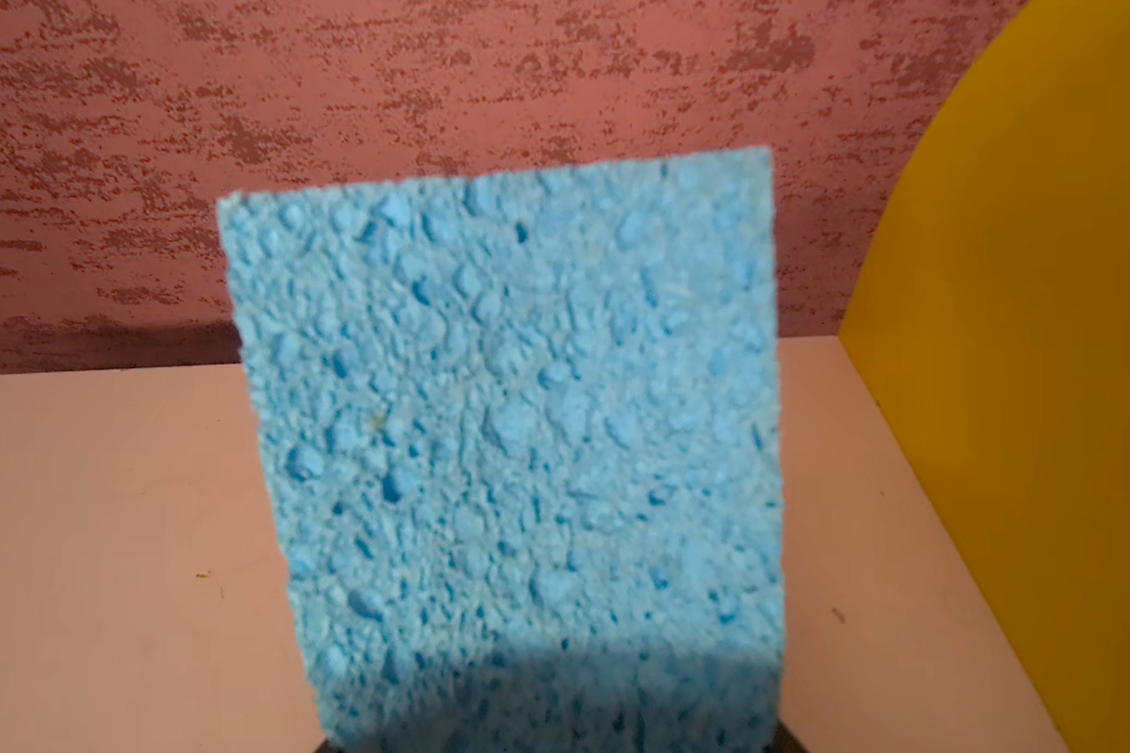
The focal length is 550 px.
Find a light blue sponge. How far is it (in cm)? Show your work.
Location: (513, 337)
Edges: (291, 582), (780, 539)
Size in pixels = sqrt((780 - 291)**2 + (582 - 539)**2) = 491 px
Actual size ~ 7.3 cm
Depth = focal length * actual size / size in pixels = 550 * 7.3 / 491 = 8.2 cm
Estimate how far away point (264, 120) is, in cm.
30.3
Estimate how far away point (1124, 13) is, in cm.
10.0
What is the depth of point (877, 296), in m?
0.185
